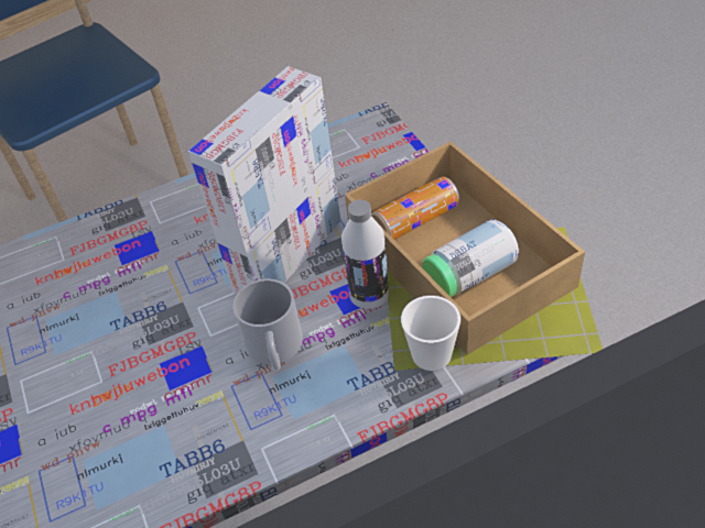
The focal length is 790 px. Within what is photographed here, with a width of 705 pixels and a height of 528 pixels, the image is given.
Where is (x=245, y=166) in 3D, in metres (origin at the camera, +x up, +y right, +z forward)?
(0.122, -0.134, 0.984)

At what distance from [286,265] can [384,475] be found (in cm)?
84.1

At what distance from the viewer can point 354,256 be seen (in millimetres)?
1051

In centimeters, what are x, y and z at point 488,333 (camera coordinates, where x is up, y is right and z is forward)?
(-9.4, 18.3, 105.6)

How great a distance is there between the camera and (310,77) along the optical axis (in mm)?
1049

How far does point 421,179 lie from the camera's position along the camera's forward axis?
4.115 ft

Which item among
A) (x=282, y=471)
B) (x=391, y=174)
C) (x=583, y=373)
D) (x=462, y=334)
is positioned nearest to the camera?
(x=583, y=373)

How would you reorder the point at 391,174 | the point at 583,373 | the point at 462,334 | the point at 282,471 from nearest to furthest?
the point at 583,373, the point at 282,471, the point at 462,334, the point at 391,174

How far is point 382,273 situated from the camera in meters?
1.09

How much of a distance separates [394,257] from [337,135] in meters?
0.36

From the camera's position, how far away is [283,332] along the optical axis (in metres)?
1.04

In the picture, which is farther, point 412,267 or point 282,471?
point 412,267

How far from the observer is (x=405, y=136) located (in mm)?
1379

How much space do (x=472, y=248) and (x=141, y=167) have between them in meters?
1.77

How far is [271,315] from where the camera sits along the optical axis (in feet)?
3.69

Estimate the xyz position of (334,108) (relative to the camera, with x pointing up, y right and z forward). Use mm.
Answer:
(543, -63, 2733)

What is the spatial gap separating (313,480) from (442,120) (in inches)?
52.88

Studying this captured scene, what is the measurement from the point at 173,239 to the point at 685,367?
3.268ft

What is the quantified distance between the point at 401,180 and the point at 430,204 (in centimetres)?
6.7

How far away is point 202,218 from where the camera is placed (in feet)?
4.22

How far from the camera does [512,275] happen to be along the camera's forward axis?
114.2 centimetres

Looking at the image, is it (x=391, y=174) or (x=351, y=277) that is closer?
(x=351, y=277)
